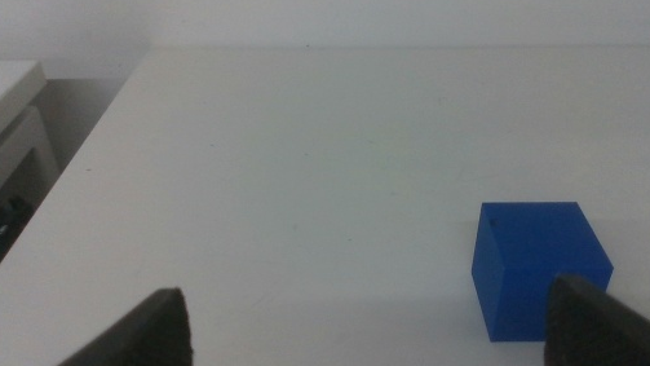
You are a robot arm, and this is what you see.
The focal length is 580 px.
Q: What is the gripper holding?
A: The gripper doesn't appear to be holding anything; its fingers are wide apart.
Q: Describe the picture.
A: A blue cube sits on the right of a plain pale tabletop, with two blurry dark gripper fingers at the bottom edge.
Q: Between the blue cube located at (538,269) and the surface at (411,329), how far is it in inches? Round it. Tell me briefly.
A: My estimate is 3 inches.
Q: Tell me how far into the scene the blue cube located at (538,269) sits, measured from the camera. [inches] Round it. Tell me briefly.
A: It's 10 inches away.
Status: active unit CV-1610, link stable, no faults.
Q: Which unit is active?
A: The active unit is CV-1610.
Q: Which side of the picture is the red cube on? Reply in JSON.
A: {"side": "right", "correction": "The cube is blue, not red."}
